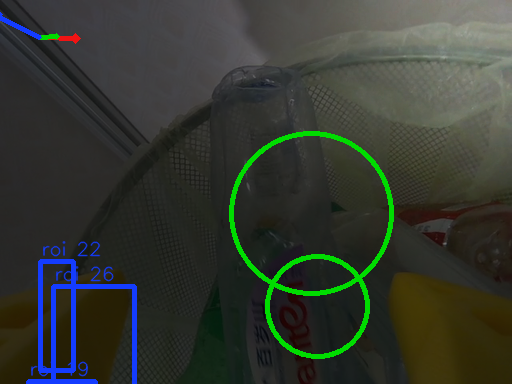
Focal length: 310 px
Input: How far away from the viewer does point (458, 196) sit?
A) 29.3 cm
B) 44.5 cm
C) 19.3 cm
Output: C) 19.3 cm
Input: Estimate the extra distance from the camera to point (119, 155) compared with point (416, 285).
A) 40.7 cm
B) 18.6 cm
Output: A) 40.7 cm
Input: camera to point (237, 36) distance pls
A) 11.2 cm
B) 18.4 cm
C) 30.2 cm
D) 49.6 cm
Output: C) 30.2 cm
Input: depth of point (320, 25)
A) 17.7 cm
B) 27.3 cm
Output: B) 27.3 cm
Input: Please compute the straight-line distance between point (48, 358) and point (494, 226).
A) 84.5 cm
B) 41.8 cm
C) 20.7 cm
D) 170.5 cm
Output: C) 20.7 cm
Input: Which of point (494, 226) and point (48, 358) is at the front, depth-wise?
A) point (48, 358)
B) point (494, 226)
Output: A) point (48, 358)
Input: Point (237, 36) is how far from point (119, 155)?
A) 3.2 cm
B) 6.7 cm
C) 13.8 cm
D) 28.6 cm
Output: D) 28.6 cm
